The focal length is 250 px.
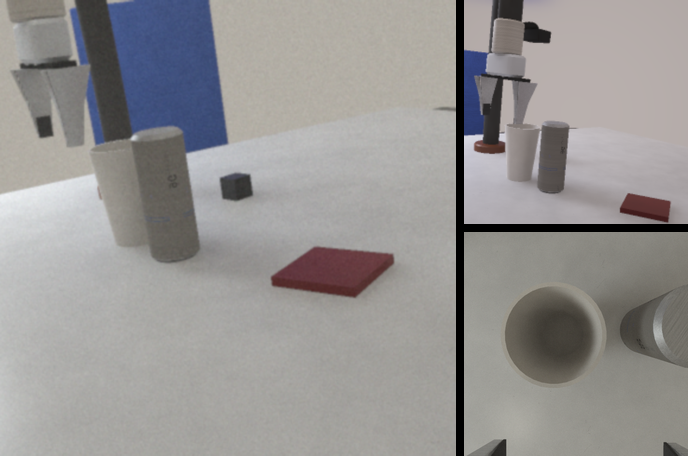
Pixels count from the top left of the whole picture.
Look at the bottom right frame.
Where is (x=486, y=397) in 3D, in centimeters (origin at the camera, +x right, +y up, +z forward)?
(-10.6, -6.3, 28.9)

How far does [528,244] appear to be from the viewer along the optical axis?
0.282m

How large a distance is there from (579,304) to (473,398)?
180 mm

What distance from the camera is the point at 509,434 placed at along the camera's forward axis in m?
0.291

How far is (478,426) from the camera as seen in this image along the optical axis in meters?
0.291

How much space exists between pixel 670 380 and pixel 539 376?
17.0 centimetres

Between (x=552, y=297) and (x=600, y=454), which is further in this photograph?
(x=600, y=454)

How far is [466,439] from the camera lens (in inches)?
11.48

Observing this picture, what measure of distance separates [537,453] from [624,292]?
213 mm

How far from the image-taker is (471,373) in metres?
0.288

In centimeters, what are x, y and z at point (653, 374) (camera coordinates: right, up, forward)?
(8.9, -3.5, 28.6)

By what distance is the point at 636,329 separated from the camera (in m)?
0.198

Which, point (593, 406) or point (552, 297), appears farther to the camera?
point (593, 406)

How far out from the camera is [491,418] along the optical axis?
290 millimetres

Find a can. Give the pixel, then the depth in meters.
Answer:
(678, 327), 0.150 meters

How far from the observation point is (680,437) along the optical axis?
0.288 metres

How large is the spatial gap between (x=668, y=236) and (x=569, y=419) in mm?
238
